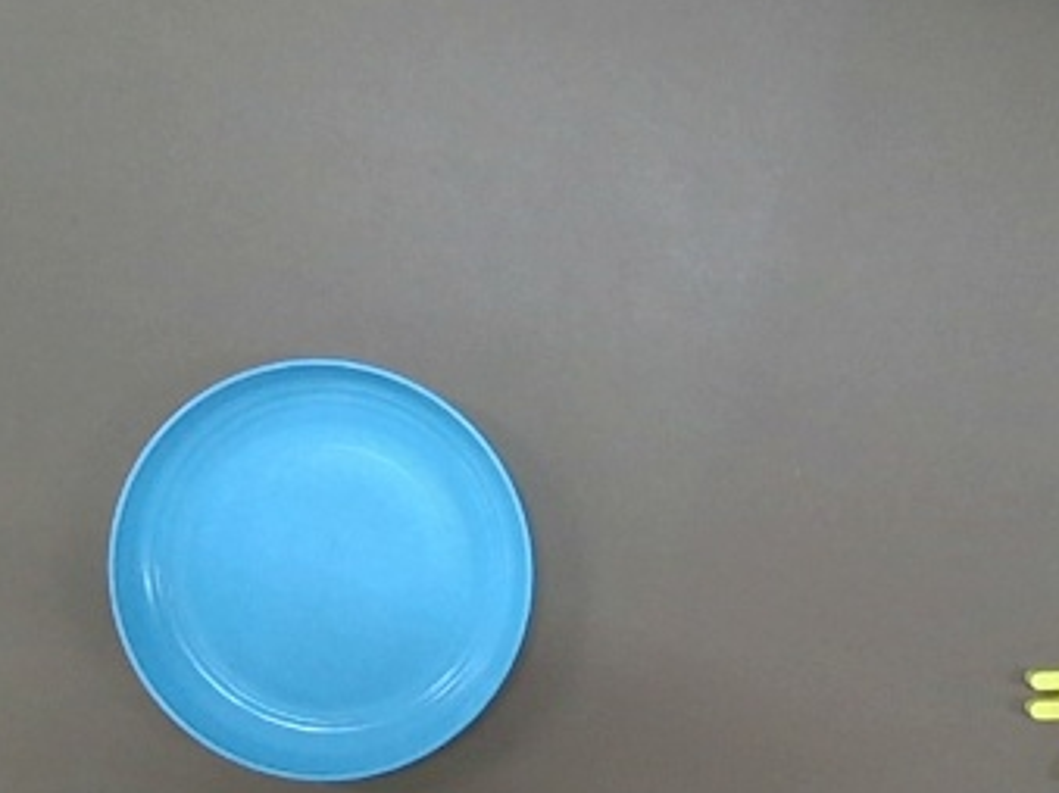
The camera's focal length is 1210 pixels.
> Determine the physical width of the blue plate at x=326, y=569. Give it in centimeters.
20 cm
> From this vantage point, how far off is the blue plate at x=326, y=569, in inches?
23 in
